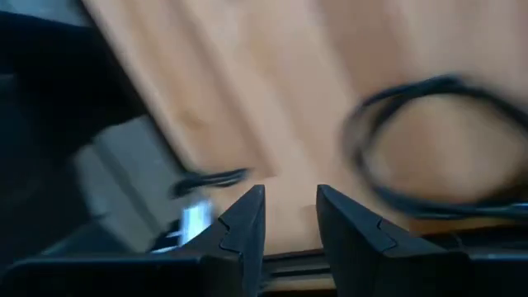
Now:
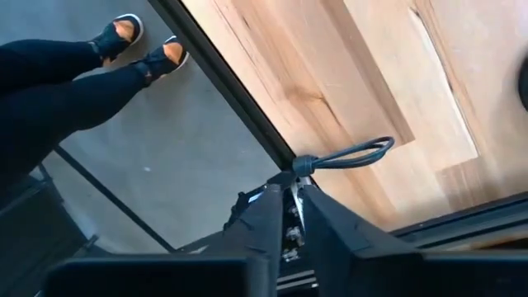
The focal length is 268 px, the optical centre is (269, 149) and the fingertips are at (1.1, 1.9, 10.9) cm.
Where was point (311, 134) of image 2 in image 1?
[202, 151]
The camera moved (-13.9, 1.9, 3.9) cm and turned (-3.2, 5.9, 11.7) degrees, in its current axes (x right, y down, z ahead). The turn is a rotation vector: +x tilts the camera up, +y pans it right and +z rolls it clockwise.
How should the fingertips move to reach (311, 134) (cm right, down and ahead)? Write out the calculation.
Same point in image 1: (202, 151)
Lens distortion: small
Corrected for the turn = (202, 151) rotated by (3.2, -5.9, -11.7) degrees = (172, 153)
Disparity in x = 172 - 311 = -139 px
Pixels from centre = 172 - 269 = -97 px
Depth = (focal length * move right - pixels from centre * move ahead) / disparity = (268 * (-13.9) - (-97) * 3.9) / (-139) = (-3725.2 - (-378.3)) / (-139) = -3346.9 / (-139) = 24.1 cm
Right of the camera = (x - centre x) * depth / focal length = (311 - 269) * 24.1 / 268 = 3.8 cm
Down from the camera = (y - centre y) * depth / focal length = (134 - 149) * 24.1 / 268 = -1.3 cm
Offset = (right, down, depth) - fingertips = (3.8, -1.3, 24.1) - (1.1, 1.9, 10.9) = (2.7, -3.2, 13.2) cm
Is that point where the fingertips would close? no
